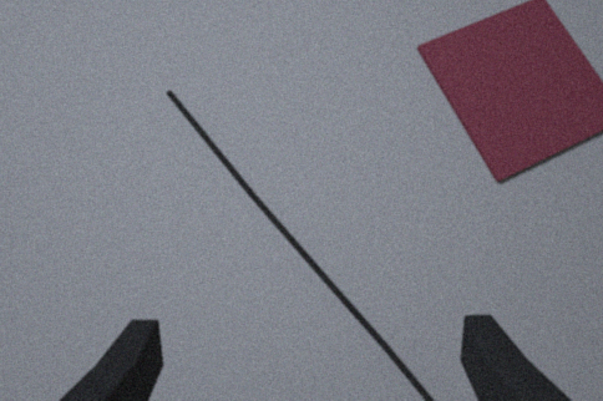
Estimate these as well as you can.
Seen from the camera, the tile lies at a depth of 269 mm.
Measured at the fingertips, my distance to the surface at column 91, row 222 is 156 mm.
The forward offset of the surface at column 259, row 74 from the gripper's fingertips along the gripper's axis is 164 mm.
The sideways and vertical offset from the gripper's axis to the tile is 116 mm right and 41 mm up.
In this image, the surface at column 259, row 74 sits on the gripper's left.
